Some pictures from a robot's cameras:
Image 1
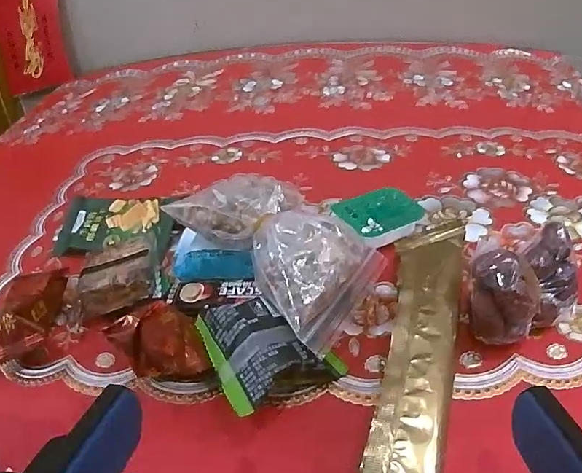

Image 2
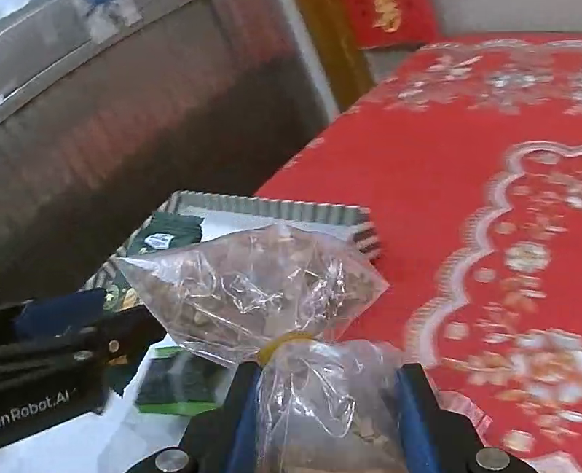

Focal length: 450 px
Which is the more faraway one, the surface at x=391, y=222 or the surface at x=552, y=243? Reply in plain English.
Checking the surface at x=391, y=222 against the surface at x=552, y=243, the farther from the camera turns out to be the surface at x=391, y=222.
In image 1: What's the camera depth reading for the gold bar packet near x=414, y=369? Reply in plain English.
The range from the camera to the gold bar packet near x=414, y=369 is 17.8 centimetres.
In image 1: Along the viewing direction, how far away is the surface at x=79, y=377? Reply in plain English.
In camera coordinates, the surface at x=79, y=377 has a depth of 22.6 centimetres.
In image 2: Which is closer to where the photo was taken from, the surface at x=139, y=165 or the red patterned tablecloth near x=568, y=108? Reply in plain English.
The nearer to the camera, of the surface at x=139, y=165 and the red patterned tablecloth near x=568, y=108, is the red patterned tablecloth near x=568, y=108.
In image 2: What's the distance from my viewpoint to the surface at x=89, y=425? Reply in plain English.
The surface at x=89, y=425 sits 28.7 centimetres from the camera.
